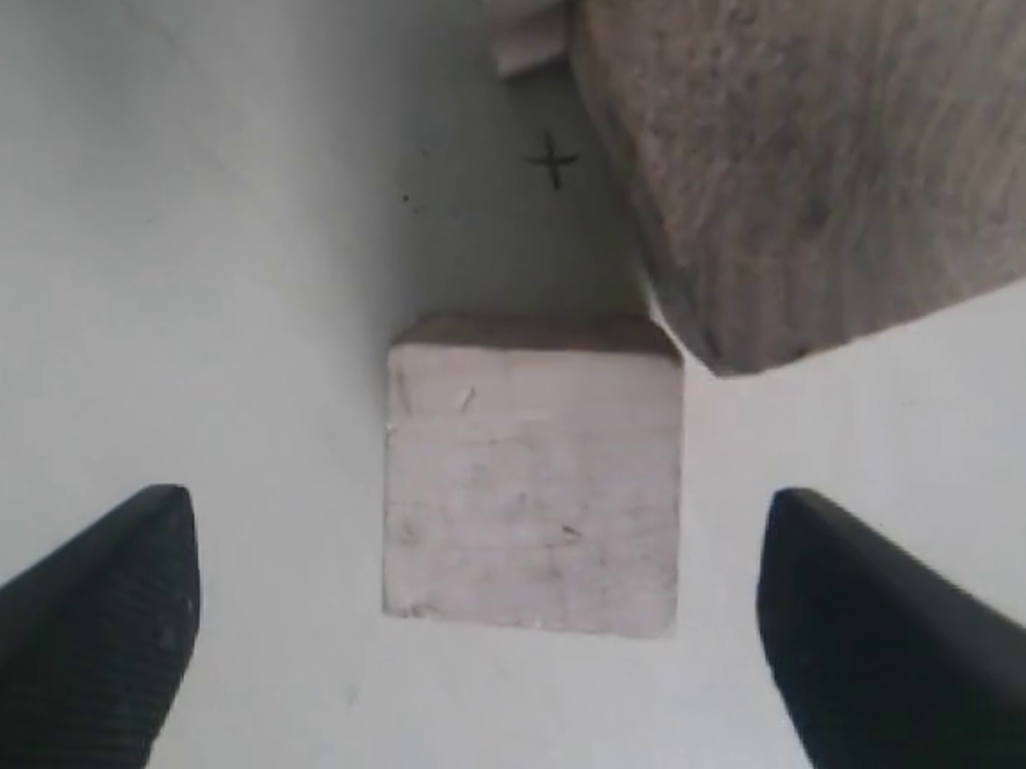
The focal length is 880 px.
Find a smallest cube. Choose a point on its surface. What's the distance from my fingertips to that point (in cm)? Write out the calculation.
Where the fingertips would meet: at (489, 553), depth ≈ 12.0 cm
Smallest cube: at (534, 473), depth ≈ 11.9 cm
Ahead = object depth − fingertip depth = 11.9 − 12.0 = -0.1 cm
Right of the fingertips ≈ 0.6 cm
Down from the fingertips ≈ -1.1 cm
Total distance = √(ahead² + right² + down²) = √((-0.1)² + 0.6² + (-1.1)²) = 1.3 cm
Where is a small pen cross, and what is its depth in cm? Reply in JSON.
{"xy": [550, 157], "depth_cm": 15.4}
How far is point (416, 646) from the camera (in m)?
0.165
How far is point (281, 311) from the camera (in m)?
0.161
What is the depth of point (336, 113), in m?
0.157
